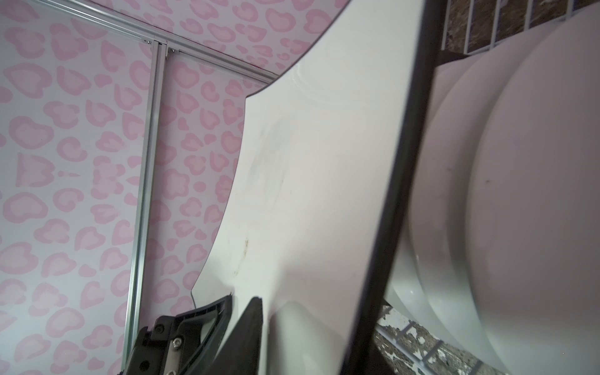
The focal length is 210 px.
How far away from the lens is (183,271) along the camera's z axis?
2.198ft

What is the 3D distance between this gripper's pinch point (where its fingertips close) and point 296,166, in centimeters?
6.1

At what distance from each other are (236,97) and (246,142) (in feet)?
1.941

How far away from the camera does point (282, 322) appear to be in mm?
89

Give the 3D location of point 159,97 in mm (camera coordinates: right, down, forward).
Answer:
(-386, -236, 583)

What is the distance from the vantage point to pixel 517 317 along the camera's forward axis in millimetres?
88

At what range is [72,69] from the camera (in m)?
0.521

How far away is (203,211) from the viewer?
687 millimetres

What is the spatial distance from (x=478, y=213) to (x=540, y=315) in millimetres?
44

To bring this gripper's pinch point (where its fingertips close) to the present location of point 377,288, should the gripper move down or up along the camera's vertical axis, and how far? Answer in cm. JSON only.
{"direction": "up", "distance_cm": 2.4}

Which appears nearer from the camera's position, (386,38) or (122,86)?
(386,38)

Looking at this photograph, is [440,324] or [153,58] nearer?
[440,324]

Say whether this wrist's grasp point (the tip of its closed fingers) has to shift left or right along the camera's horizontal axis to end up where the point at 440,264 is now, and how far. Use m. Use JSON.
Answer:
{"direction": "right", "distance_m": 0.074}

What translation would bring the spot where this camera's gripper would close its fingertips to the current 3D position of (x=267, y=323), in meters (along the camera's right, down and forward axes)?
(-0.014, 0.010, 0.005)

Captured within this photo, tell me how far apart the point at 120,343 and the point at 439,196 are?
2.869 feet

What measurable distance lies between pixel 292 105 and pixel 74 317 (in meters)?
0.823

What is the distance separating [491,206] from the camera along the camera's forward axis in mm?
87

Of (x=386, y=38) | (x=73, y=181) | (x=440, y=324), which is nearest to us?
(x=386, y=38)

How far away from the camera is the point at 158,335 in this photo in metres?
0.176

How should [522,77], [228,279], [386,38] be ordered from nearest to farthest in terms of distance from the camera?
1. [386,38]
2. [522,77]
3. [228,279]

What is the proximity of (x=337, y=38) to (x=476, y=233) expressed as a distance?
9.5 cm

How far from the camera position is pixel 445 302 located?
11.2cm

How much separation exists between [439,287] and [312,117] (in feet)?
0.349

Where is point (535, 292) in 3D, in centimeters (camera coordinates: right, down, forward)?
(9.6, 3.9, 8.4)

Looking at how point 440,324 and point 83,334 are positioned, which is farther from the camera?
point 83,334

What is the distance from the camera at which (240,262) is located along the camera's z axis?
158 mm

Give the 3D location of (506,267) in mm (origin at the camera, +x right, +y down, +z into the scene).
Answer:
(86, 31, 87)
